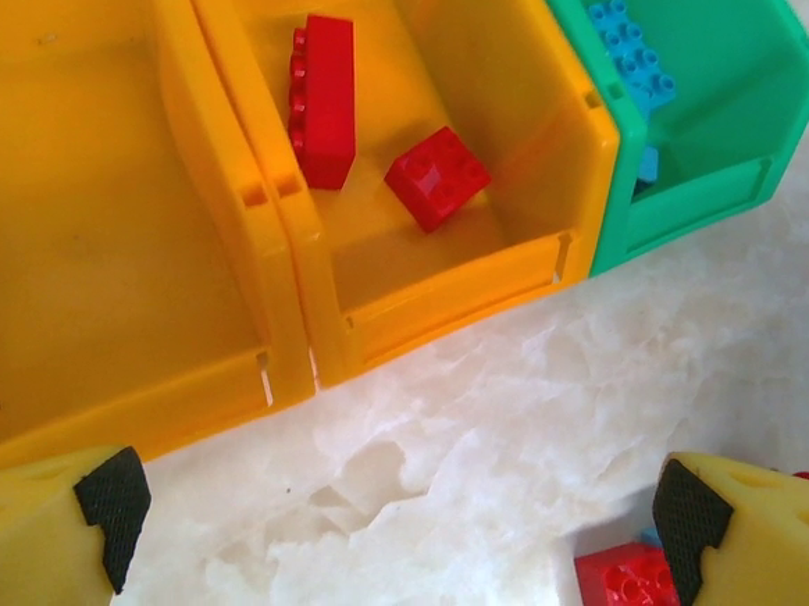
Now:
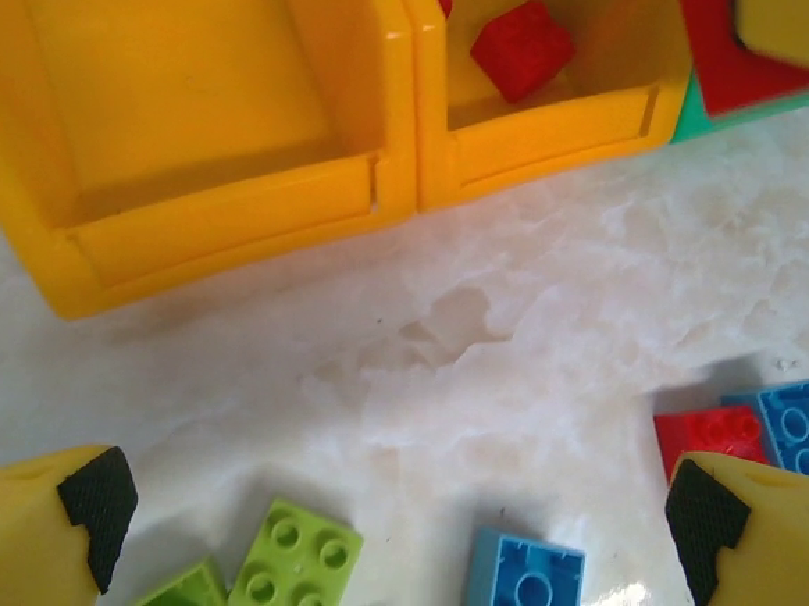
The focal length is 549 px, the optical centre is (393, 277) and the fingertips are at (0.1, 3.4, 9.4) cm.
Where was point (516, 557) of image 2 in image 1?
out of view
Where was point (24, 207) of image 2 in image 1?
out of view
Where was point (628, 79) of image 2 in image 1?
[543, 217]
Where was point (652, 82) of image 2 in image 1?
[563, 230]
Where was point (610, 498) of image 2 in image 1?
out of view
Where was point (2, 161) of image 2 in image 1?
out of view
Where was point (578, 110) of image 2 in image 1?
[486, 266]
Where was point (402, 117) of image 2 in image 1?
[288, 319]
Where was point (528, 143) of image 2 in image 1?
[435, 308]
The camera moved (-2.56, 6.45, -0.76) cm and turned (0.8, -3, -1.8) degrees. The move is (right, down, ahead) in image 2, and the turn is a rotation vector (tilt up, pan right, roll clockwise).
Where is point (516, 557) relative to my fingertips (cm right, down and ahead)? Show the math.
In image 1: out of view, so can't triangulate
Depth ~ 18.1 cm
Right of the camera ~ 4.1 cm
Down from the camera ~ 9.4 cm
From the fingertips = (right, down, depth) - fingertips = (4.1, 9.4, 18.1) - (0.1, 3.4, 9.4) = (4.0, 6.0, 8.7) cm
Would closing now pinch that exact spot? no
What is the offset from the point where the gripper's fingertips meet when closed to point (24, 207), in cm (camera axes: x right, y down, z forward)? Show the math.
In image 1: out of view, so can't triangulate
Depth ~ 14.2 cm
Right of the camera ~ -9.7 cm
Down from the camera ~ -1.8 cm
From the fingertips = (right, down, depth) - fingertips = (-9.7, -1.8, 14.2) - (0.1, 3.4, 9.4) = (-9.8, -5.2, 4.8) cm
Would closing now pinch that exact spot? no
